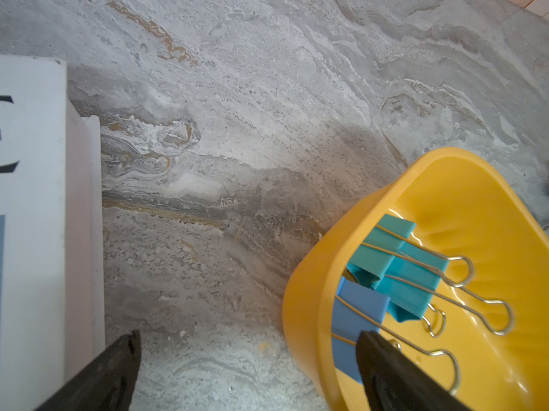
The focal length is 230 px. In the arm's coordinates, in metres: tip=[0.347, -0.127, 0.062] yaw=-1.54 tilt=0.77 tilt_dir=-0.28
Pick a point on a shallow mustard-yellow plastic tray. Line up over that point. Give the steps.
Shallow mustard-yellow plastic tray: pixel (523, 370)
Where the gripper would land: (228, 316)
Error right in the image ≈ 0.229 m
Error up in the image ≈ -0.045 m
Image right, in the arm's axes = (cos(yaw), sin(yaw)) = (cos(-1.54), sin(-1.54)) = (0.031, -1.000)
Image up, in the arm's axes = (-sin(yaw), cos(yaw)) = (1.000, 0.031)
Move = error right × image right + error up × image up = 0.229 × (0.031, -1.000) + (-0.045) × (1.000, 0.031) = (-0.038, -0.230) m
Target = tip + move = (0.347, -0.127) + (-0.038, -0.230) = (0.309, -0.357) m
Length of the move = √((-0.038)² + (-0.230)²) = 0.233 m
Already lined up (within 0.02 m)? 0.233 ≥ 0.02, so no
